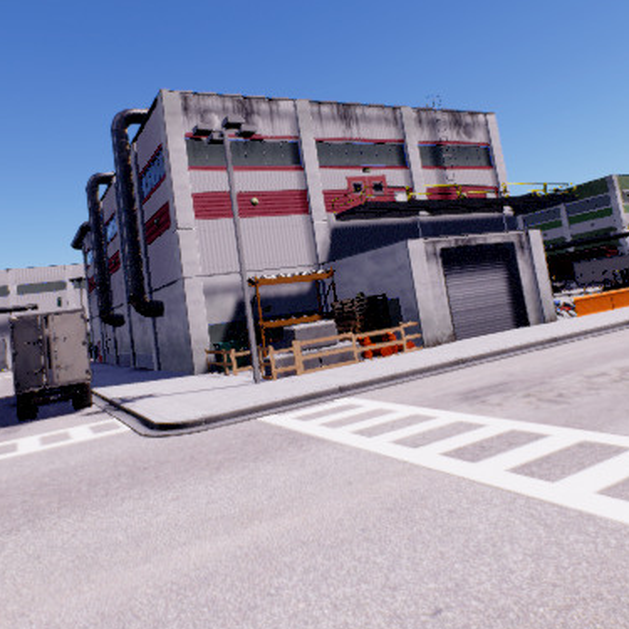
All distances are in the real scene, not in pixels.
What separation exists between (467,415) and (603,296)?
22695 millimetres

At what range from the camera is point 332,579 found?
5.78 m

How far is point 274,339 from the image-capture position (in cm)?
2968

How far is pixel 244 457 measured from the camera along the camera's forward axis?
11.1 meters

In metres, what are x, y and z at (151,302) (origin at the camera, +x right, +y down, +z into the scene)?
(-9.63, -0.87, 31.55)

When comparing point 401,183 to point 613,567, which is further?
point 401,183

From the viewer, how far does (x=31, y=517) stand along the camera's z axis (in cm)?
915

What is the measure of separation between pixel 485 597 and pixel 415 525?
1705 millimetres

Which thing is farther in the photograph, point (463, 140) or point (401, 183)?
point (463, 140)

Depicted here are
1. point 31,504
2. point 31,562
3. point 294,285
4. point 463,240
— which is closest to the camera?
point 31,562

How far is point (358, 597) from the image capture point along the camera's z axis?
5377 millimetres

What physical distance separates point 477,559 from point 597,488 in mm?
2321

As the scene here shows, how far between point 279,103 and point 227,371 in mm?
16150

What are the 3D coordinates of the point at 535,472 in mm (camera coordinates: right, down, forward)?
(3097, 2145, 7968)

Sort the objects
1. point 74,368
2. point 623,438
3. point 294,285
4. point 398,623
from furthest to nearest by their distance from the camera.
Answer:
1. point 294,285
2. point 74,368
3. point 623,438
4. point 398,623

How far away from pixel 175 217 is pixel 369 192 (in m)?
12.6

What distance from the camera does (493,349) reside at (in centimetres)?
2014

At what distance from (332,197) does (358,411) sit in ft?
66.8

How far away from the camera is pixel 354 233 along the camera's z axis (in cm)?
3247

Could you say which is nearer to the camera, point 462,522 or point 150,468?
point 462,522

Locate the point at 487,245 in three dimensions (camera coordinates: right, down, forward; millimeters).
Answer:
(8708, -3640, 27153)

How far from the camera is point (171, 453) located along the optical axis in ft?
40.2

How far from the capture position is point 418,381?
1723 centimetres
